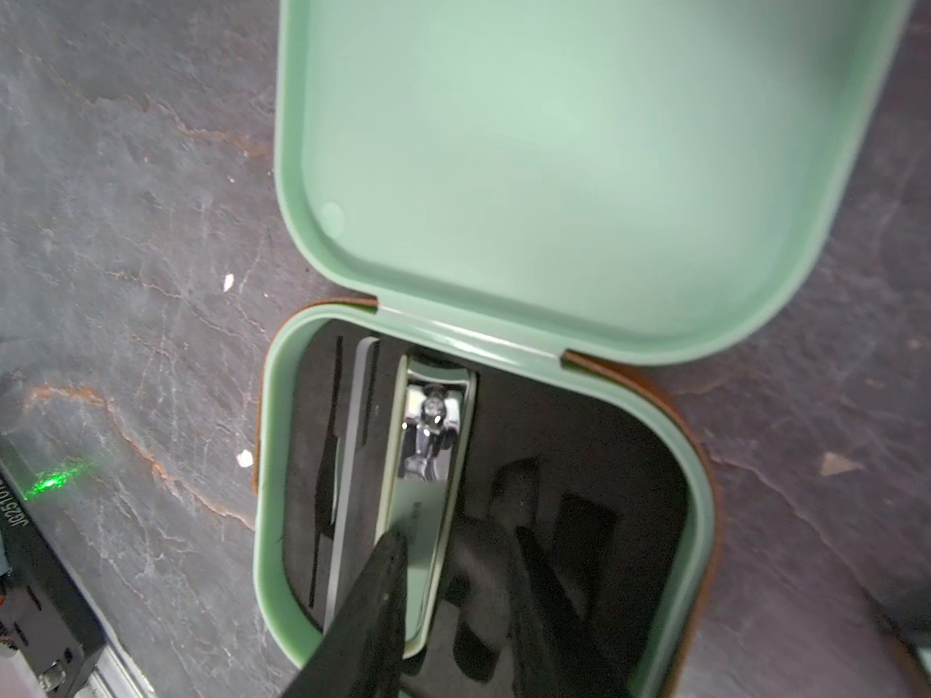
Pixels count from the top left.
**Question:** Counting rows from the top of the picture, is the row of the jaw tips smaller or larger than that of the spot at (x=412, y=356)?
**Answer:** larger

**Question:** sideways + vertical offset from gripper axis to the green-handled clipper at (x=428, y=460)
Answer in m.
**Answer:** left by 0.008, then up by 0.023

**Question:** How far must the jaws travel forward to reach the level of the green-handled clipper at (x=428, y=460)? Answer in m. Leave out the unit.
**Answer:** 0.008

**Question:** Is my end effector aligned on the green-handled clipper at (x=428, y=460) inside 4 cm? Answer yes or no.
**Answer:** yes

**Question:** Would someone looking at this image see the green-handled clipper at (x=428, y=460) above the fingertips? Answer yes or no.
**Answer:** yes

